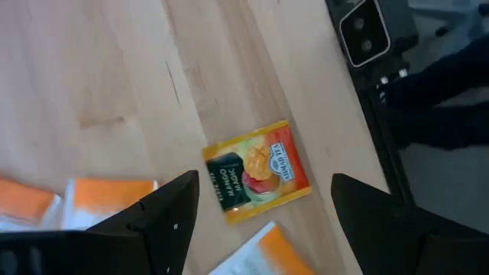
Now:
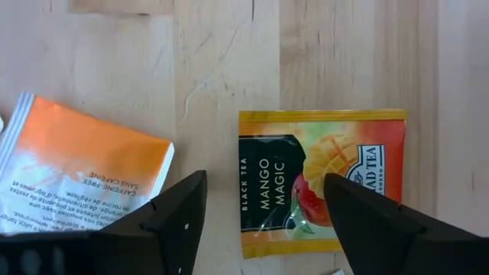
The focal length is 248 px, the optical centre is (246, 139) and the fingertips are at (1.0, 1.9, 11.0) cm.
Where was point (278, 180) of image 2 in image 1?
[233, 178]
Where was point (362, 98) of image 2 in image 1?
[250, 124]
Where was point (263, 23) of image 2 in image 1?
[185, 103]
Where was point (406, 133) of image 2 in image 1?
[291, 131]
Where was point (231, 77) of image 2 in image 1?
[179, 135]
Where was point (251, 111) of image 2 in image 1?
[208, 146]
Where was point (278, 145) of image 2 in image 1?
[227, 159]
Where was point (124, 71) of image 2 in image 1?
[118, 151]
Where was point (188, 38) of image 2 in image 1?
[148, 124]
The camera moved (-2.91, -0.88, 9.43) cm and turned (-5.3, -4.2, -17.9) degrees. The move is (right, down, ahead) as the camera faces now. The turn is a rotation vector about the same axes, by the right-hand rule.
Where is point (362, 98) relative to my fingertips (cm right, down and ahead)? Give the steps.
In image 1: (250, 124)
Lens distortion: small
Corrected for the turn = (250, 124) rotated by (5.3, 4.2, 17.9) degrees = (276, 106)
Shift in x = 276 - 362 = -86 px
Pixels from centre = 276 - 246 = 30 px
Depth = (focal length * move right - pixels from centre * move ahead) / shift = (248 * (-2.91) - 30 * 9.43) / (-86) = (-721.68 - 282.9) / (-86) = -1004.58 / (-86) = 11.7 cm
Right of the camera = (x - centre x) * depth / focal length = (362 - 246) * 11.7 / 248 = 5.5 cm
Down from the camera = (y - centre y) * depth / focal length = (98 - 139) * 11.7 / 248 = -1.9 cm
Offset = (right, down, depth) - fingertips = (5.5, -1.9, 11.7) - (1.0, 1.9, 11.0) = (4.5, -3.8, 0.7) cm
Between the fingers? no
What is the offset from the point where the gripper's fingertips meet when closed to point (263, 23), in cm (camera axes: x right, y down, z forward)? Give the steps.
In image 1: (185, 103)
Lens distortion: small
Corrected for the turn = (185, 103) rotated by (5.3, 4.2, 17.9) degrees = (220, 66)
Shift in x = 220 - 263 = -43 px
Pixels from centre = 220 - 246 = -26 px
Depth = (focal length * move right - pixels from centre * move ahead) / shift = (248 * (-2.91) - (-26) * 9.43) / (-43) = (-721.68 - (-245.18)) / (-43) = -476.5 / (-43) = 11.1 cm
Right of the camera = (x - centre x) * depth / focal length = (263 - 246) * 11.1 / 248 = 0.8 cm
Down from the camera = (y - centre y) * depth / focal length = (23 - 139) * 11.1 / 248 = -5.2 cm
Offset = (right, down, depth) - fingertips = (0.8, -5.2, 11.1) - (1.0, 1.9, 11.0) = (-0.2, -7.1, 0.1) cm
Between the fingers? no
